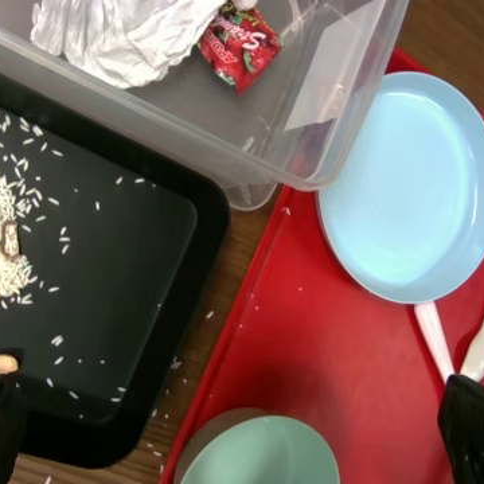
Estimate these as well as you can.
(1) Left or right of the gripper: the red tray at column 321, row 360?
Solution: Right
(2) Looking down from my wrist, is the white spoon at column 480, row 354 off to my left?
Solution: No
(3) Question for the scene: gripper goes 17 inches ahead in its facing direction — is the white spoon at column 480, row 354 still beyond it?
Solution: No
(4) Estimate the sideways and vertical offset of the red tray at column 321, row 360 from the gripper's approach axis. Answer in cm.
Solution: Right by 7 centimeters; down by 16 centimeters
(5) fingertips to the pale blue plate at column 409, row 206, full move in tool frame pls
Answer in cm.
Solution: Right by 15 centimeters; down by 6 centimeters; forward by 27 centimeters
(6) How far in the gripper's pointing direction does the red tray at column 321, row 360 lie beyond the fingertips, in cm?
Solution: 20 centimeters
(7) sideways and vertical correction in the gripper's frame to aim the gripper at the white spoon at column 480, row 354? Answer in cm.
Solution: Right by 23 centimeters; down by 19 centimeters
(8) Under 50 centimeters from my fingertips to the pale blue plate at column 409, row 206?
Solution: Yes
